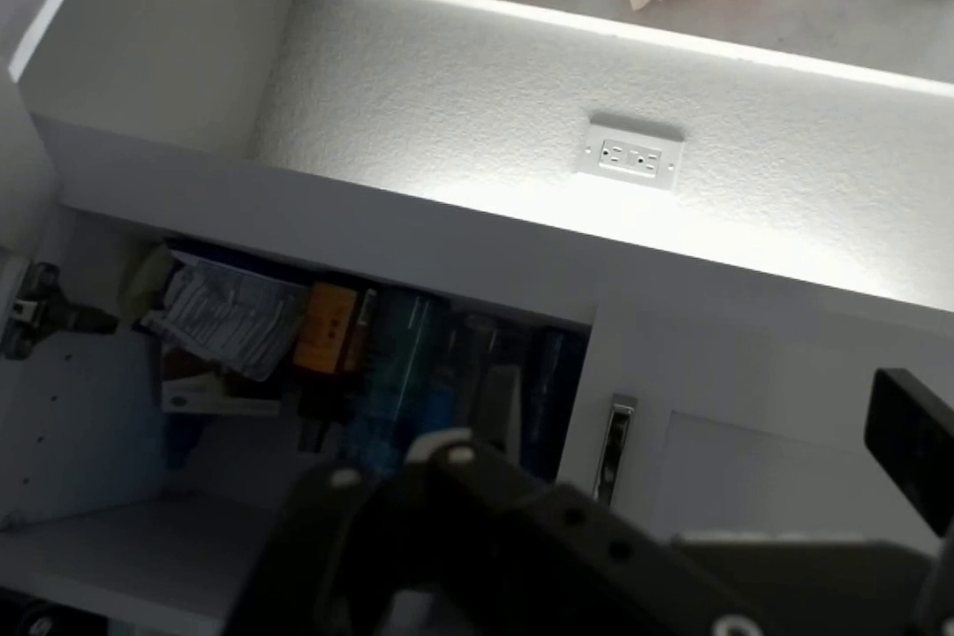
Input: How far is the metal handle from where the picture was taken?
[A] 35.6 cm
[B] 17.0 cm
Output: A
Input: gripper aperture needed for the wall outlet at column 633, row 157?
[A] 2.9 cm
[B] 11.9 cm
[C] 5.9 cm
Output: C
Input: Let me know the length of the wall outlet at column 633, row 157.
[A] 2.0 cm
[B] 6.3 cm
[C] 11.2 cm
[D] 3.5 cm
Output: C
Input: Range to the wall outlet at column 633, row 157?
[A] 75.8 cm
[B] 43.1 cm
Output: A
